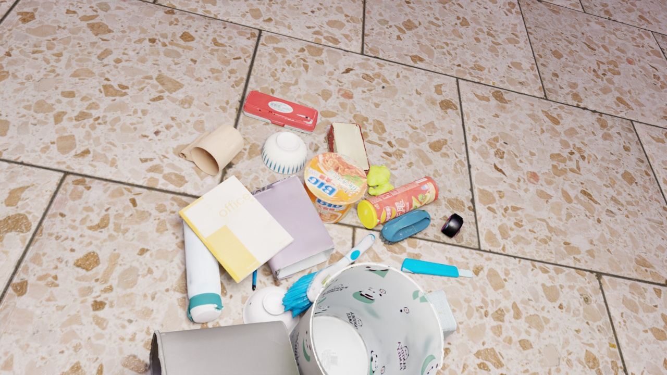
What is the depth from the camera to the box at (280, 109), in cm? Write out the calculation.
Edge pixels: (245, 101), (316, 124)
Actual size parallel to the image plane ≈ 20.4 cm
Apparent size = √((316 - 245)² + (124 - 101)²) = 75 px
Focal length ≈ 480 px
Depth = focal length · actual size / apparent size = 480 · 20.4 / 75 = 130.6 cm
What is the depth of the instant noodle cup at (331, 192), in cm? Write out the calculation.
Edge pixels: (333, 152), (333, 223)
Actual size parallel to the image plane ≈ 16.9 cm
Apparent size = 223 - 152 = 71 px
Depth = focal length · actual size / apparent size = 480 · 16.9 / 71 = 114.3 cm
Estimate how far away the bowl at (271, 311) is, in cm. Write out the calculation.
Edge pixels: (242, 318), (299, 318)
Actual size parallel to the image plane ≈ 11.4 cm
Apparent size = 299 - 242 = 57 px
Depth = focal length · actual size / apparent size = 480 · 11.4 / 57 = 96.0 cm
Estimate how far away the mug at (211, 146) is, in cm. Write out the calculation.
Edge pixels: (196, 166), (234, 127)
Actual size parallel to the image plane ≈ 13.1 cm
Apparent size = √((234 - 196)² + (166 - 127)²) = 54 px
Depth = focal length · actual size / apparent size = 480 · 13.1 / 54 = 116.4 cm
